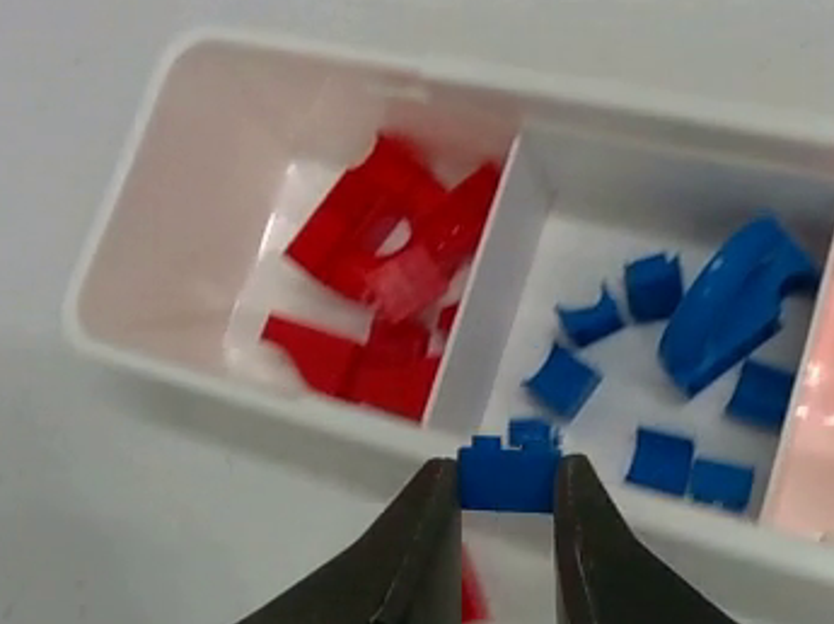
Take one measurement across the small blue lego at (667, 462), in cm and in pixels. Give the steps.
Real span: about 1.5 cm
Endpoints: (633, 455), (690, 468)
Span in pixels = sqrt((690 - 633)^2 + (468 - 455)^2) = 58 px
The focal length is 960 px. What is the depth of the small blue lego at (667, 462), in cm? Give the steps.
Depth = focal length * real span / span in pixels = 960 * 1.5 / 58 = 24.8 cm
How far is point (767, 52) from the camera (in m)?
0.287
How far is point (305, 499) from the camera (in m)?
0.291
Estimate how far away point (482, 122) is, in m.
0.257
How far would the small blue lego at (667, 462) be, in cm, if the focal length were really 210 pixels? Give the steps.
Depth = focal length * real span / span in pixels = 210 * 1.5 / 58 = 5.4 cm
